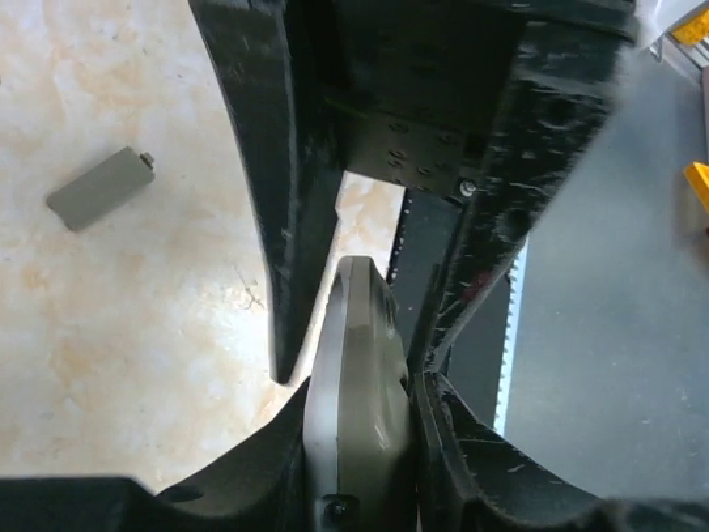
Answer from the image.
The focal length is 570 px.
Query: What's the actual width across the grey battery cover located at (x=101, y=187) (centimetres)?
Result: 2.7 cm
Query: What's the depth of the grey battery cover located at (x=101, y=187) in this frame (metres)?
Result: 0.320 m
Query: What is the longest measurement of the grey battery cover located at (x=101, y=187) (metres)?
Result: 0.061 m
